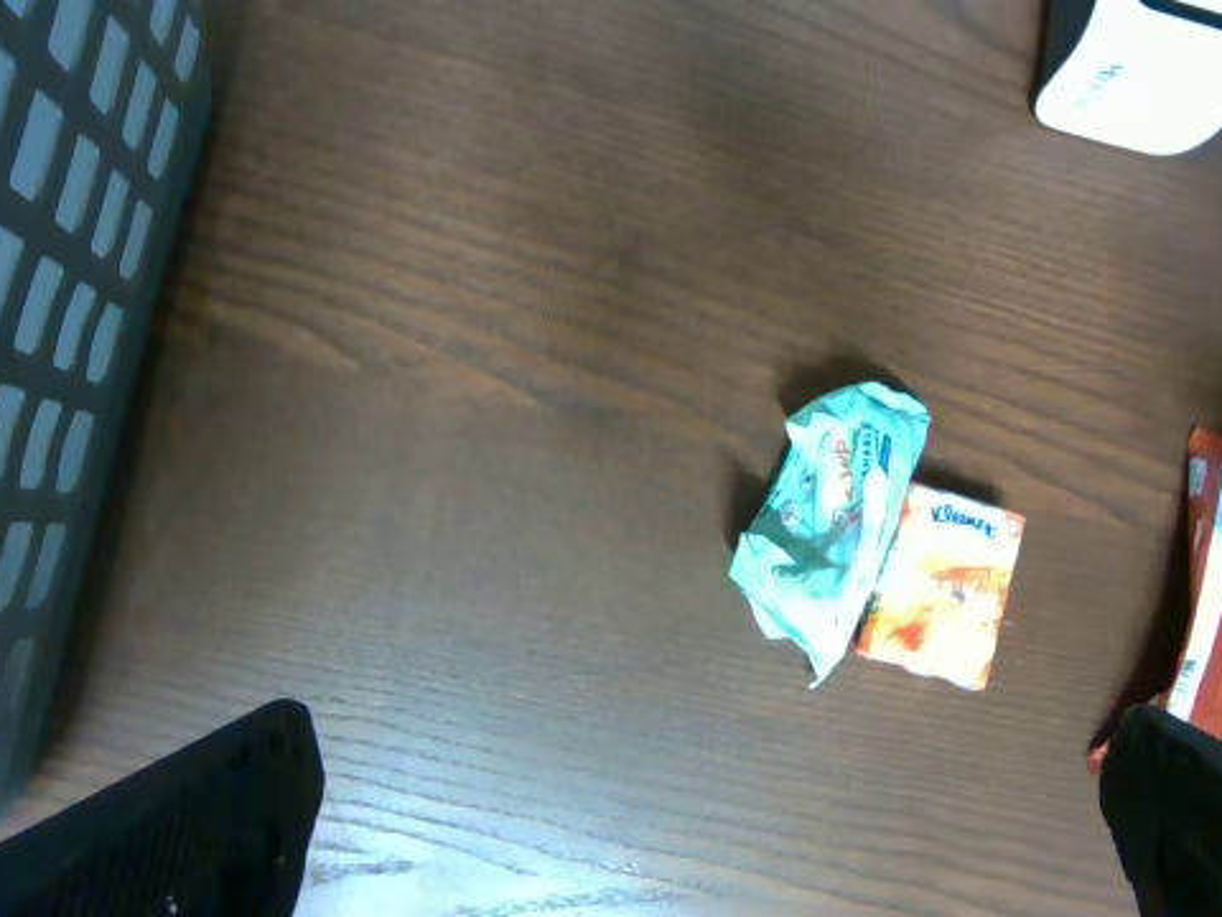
1. The white barcode scanner is the target. Which way does the teal packet have to move in the image to reach it, right or left?
right
2. if the fingers only open to 1.1 inches, is the teal packet too wide for them? True or false?
true
3. Which vertical direction in the image is the teal packet from the white barcode scanner? Answer up or down.
down
